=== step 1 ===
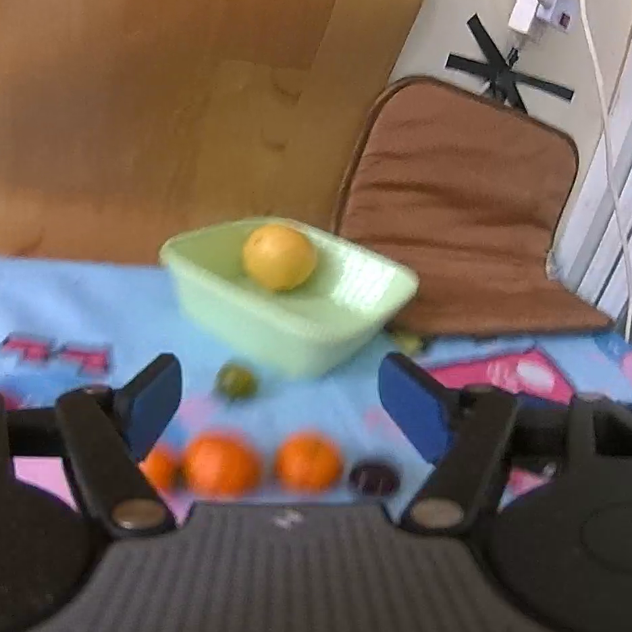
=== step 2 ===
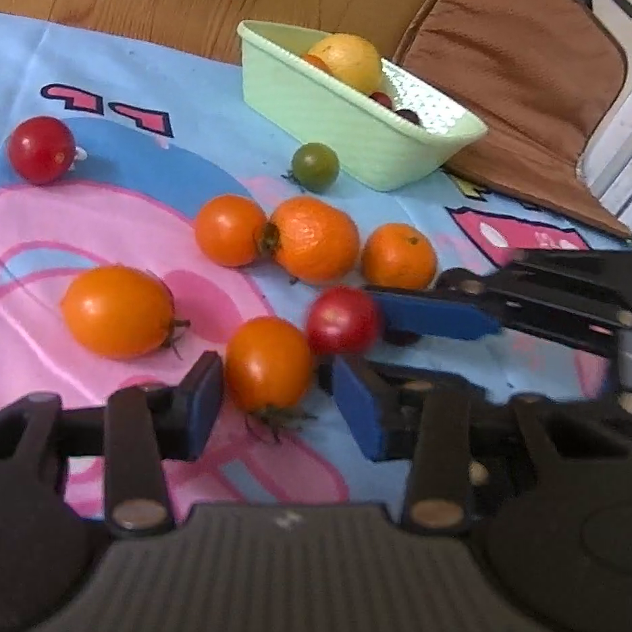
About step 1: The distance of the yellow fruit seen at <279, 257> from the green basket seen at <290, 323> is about 4.8 inches.
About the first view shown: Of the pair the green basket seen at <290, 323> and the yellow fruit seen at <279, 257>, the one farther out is the yellow fruit.
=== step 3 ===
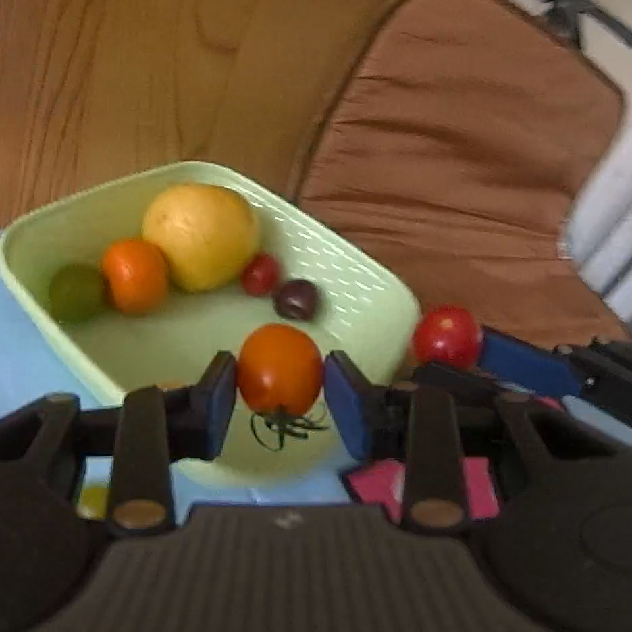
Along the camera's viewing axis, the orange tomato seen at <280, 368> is 5.6 inches out.
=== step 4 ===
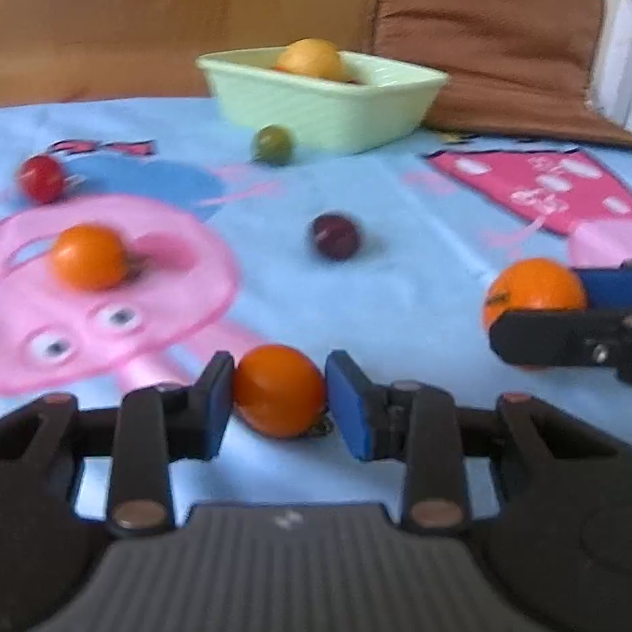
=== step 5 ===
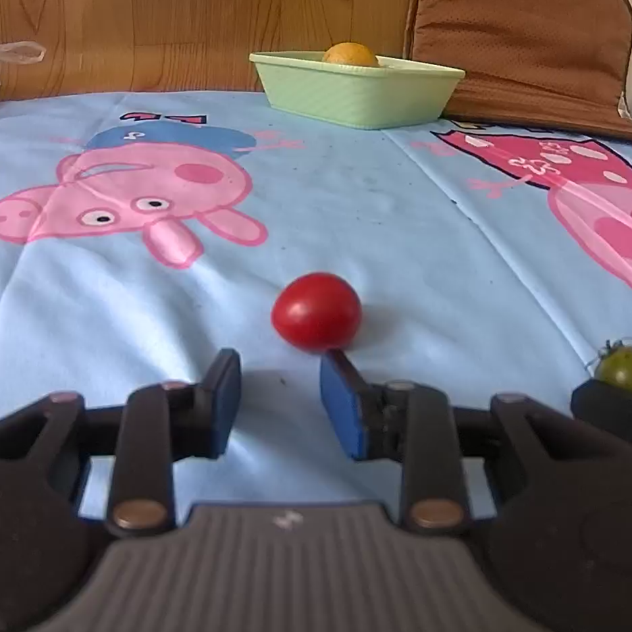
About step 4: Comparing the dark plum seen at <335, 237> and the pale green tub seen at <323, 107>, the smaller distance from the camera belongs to the dark plum.
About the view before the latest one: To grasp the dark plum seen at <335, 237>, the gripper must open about 1.1 inches.
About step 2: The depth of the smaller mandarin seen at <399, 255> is 9.0 inches.
